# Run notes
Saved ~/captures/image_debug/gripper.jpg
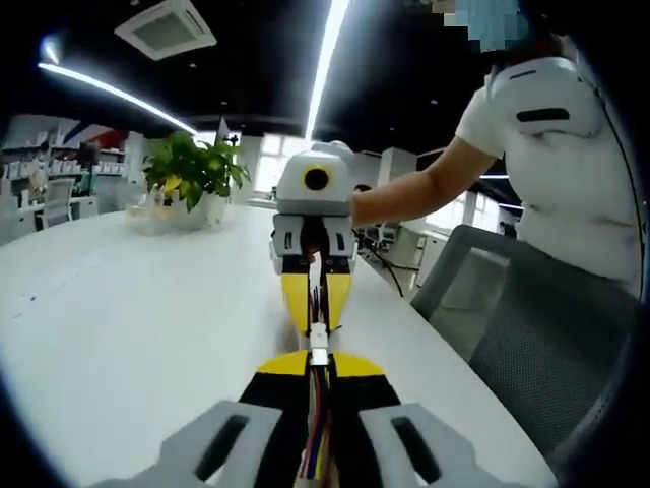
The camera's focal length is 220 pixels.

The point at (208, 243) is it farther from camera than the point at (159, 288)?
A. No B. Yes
B
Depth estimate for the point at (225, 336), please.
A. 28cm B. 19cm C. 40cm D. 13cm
B
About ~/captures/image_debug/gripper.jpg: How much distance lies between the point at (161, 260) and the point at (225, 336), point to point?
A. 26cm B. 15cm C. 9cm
A
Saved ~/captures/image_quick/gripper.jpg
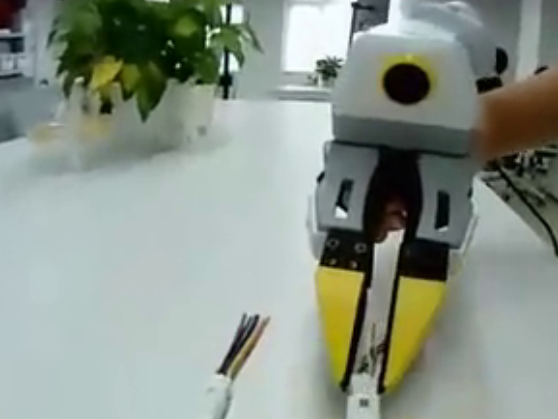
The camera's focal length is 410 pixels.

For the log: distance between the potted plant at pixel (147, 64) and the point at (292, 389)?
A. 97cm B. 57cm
B
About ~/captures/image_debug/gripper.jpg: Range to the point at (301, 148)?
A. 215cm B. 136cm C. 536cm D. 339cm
C
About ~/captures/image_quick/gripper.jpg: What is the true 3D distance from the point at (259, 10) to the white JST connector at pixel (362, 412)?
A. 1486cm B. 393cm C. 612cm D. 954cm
C
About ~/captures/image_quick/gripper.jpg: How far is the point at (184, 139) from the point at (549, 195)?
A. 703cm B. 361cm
B
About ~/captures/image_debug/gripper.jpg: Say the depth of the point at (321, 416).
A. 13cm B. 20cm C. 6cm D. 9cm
D
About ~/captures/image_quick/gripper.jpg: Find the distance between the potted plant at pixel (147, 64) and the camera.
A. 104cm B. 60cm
B
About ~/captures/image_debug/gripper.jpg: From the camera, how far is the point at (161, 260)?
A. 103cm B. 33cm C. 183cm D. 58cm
B
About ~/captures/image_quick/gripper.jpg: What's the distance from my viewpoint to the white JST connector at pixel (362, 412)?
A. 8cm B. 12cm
B
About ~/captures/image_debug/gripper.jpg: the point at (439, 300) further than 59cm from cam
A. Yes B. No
B
